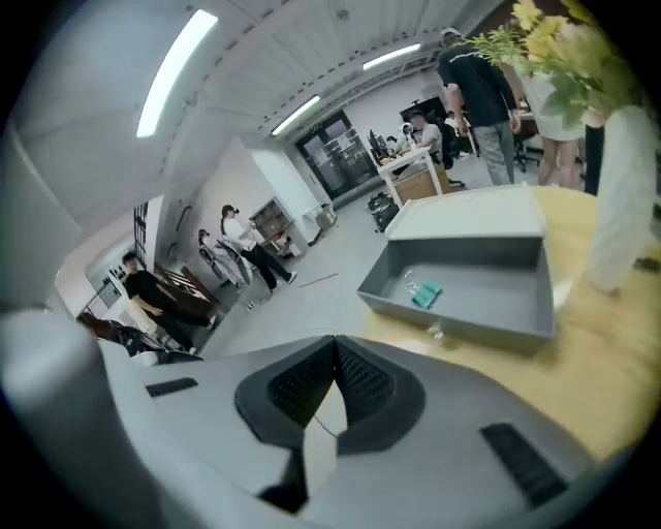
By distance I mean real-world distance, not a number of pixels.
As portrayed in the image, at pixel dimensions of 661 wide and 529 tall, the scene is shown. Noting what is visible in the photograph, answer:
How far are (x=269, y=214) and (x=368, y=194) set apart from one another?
2.847 m

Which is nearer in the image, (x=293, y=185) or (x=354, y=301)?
(x=354, y=301)

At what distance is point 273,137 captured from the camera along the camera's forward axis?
335.9 cm

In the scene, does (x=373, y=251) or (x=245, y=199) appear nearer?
(x=373, y=251)

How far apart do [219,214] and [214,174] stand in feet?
3.263

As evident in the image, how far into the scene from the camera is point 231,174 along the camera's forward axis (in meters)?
2.701

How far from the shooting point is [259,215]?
123.53 inches

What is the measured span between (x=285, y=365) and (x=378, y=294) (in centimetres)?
21.2

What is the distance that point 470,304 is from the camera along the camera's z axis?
0.531 ft

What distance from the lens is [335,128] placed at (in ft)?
12.332

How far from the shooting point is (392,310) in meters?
0.197

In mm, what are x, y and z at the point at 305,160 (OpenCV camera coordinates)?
(-979, -3168, 4423)

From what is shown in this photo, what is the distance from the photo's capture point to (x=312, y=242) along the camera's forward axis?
11.214 feet

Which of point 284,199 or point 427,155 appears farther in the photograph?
point 284,199

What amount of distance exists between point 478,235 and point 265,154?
3.978 metres

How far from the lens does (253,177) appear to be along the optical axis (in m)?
2.709

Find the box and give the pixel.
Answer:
[485,270]

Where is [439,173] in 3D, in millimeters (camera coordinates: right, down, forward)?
(1189, -998, 1454)
